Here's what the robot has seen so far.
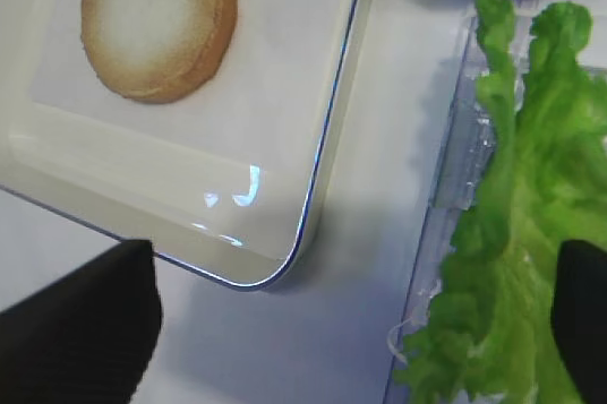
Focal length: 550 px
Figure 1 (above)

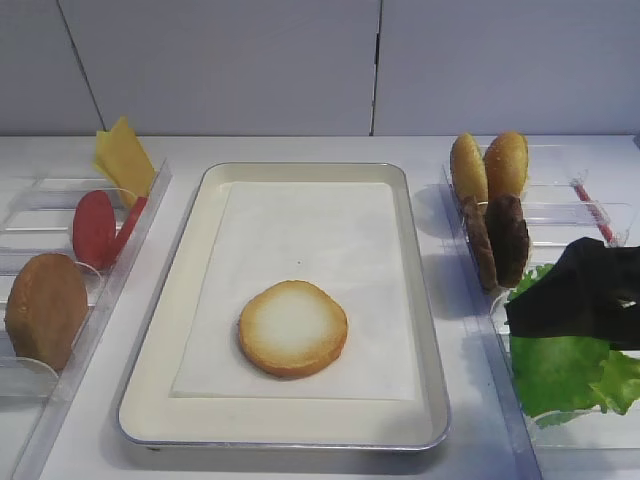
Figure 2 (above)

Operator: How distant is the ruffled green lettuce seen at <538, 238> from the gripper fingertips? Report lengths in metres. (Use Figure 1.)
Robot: 0.043 metres.
